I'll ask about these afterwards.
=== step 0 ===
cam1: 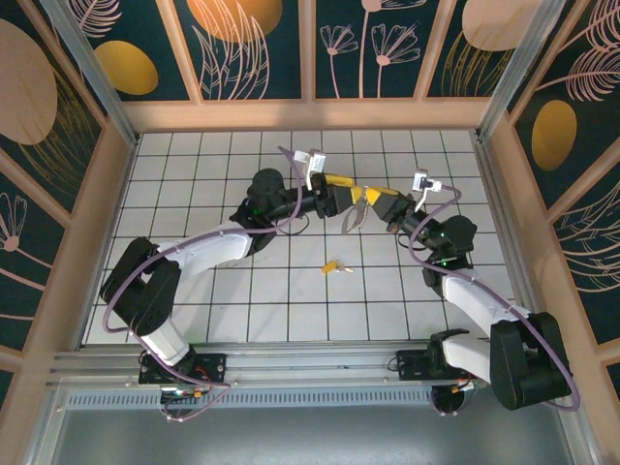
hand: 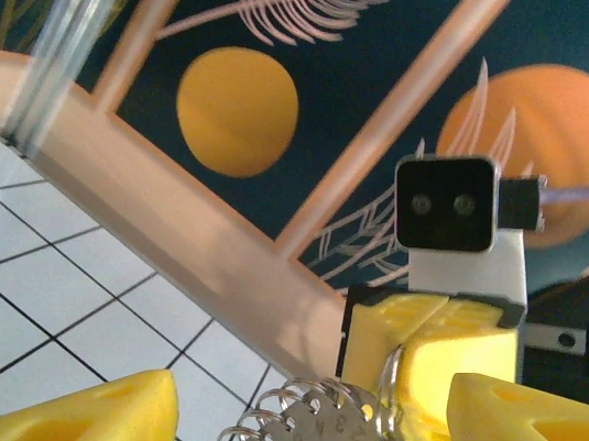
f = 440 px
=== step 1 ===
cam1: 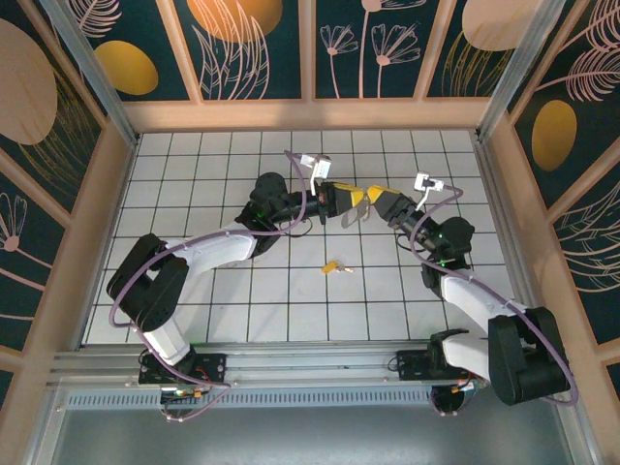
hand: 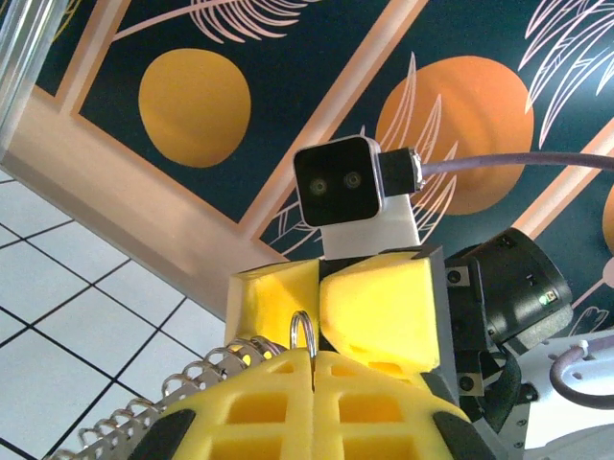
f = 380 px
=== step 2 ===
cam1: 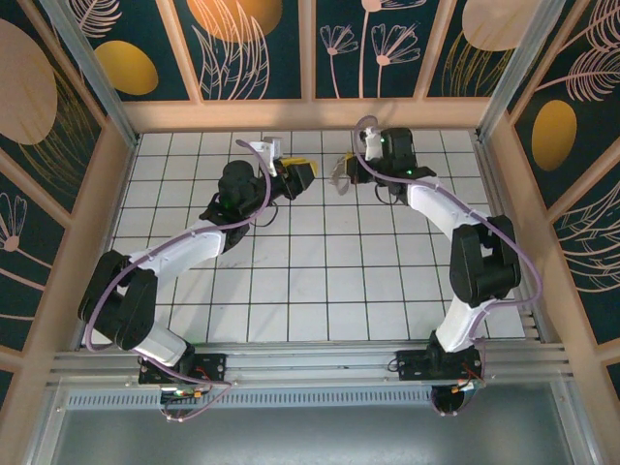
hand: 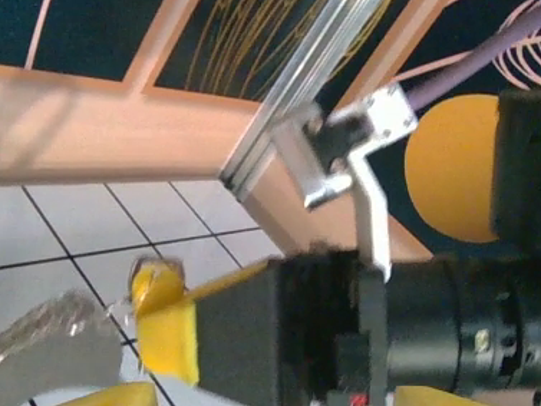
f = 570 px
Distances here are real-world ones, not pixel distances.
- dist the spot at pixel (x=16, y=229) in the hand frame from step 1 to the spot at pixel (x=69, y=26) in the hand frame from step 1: 317 millimetres.
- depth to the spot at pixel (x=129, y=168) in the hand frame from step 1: 617 millimetres.
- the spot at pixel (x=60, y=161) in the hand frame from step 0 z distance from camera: 697 millimetres.
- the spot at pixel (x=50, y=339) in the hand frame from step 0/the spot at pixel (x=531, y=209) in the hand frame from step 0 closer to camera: The spot at pixel (x=531, y=209) in the hand frame from step 0.
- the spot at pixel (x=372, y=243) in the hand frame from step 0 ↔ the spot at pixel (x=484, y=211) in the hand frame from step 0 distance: 443 millimetres.
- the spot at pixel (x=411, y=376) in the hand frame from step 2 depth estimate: 222 millimetres.
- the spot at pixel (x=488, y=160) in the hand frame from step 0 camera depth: 177 millimetres.
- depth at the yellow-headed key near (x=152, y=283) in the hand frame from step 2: 245 millimetres.
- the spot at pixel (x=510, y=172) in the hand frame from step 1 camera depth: 566 millimetres.
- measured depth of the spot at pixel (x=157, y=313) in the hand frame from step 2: 238 millimetres.
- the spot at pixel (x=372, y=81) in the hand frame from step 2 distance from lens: 744 millimetres.
